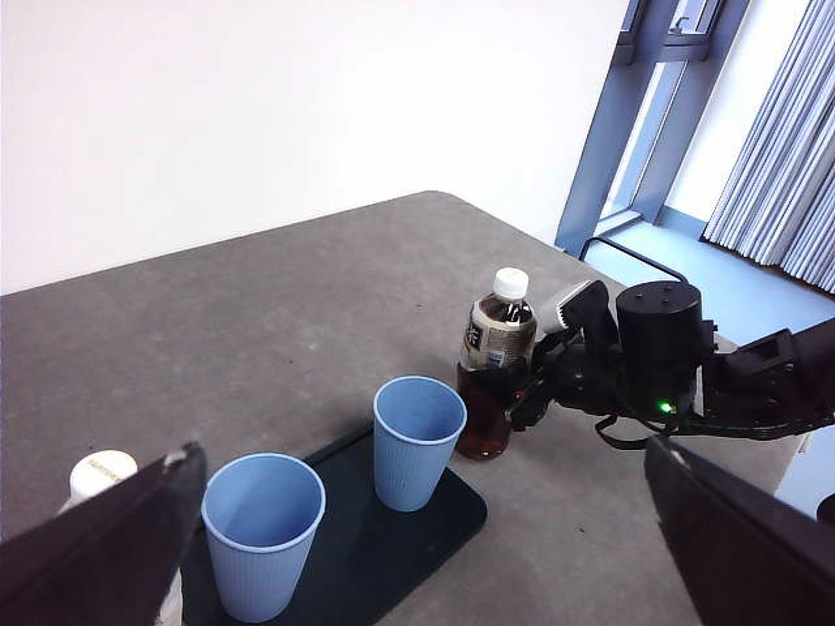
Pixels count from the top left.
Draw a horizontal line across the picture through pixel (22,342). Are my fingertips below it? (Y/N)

Y

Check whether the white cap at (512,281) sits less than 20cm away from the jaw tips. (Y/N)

N

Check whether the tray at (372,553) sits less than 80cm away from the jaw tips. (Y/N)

Y

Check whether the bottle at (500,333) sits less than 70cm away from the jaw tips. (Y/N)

Y

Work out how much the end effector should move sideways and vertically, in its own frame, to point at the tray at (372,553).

left 4.9cm; down 30.9cm

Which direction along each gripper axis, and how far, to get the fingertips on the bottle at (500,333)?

right 6.7cm; down 13.8cm; forward 40.3cm

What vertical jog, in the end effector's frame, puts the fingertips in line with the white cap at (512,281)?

down 9.2cm

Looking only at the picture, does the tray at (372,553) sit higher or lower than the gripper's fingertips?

lower

